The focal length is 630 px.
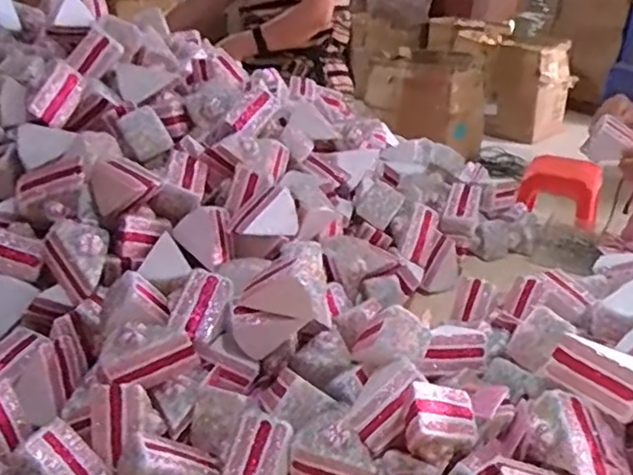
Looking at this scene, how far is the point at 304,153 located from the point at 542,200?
6.129 feet

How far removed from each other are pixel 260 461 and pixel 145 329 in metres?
0.176

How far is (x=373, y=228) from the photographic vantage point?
3.001 ft

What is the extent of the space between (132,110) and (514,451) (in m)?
0.631

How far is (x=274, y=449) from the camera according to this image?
574mm

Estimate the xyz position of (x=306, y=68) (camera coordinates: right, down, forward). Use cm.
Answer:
(-2.5, -44.9, 174.5)

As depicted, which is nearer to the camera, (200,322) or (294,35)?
(200,322)

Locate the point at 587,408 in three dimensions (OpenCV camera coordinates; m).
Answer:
(0.251, 0.158, 0.564)

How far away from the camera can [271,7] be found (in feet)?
5.450

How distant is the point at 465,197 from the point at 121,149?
0.544 metres

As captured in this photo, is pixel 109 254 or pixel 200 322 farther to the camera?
pixel 109 254

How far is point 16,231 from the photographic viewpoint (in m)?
0.753

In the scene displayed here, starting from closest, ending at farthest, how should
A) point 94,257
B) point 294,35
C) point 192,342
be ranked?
1. point 192,342
2. point 94,257
3. point 294,35

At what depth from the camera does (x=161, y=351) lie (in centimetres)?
62.7

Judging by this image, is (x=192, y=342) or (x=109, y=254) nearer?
(x=192, y=342)

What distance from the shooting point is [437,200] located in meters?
1.061

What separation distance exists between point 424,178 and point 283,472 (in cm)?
61.8

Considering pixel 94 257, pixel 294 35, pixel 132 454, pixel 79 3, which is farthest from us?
pixel 294 35

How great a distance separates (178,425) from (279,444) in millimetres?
107

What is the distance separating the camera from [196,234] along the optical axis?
0.788 m

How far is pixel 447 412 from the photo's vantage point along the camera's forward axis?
549mm

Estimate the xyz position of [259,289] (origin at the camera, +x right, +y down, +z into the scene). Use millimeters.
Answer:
(-60, 57, 677)

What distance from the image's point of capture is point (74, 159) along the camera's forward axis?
0.781 meters
